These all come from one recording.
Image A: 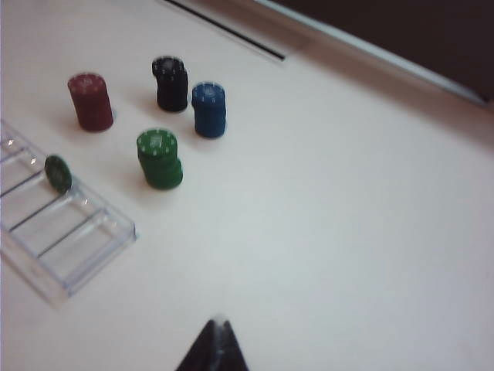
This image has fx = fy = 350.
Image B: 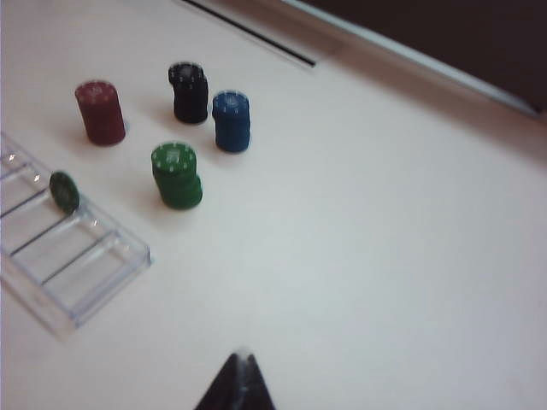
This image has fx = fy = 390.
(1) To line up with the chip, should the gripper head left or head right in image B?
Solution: left
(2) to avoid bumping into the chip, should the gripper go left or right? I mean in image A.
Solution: right
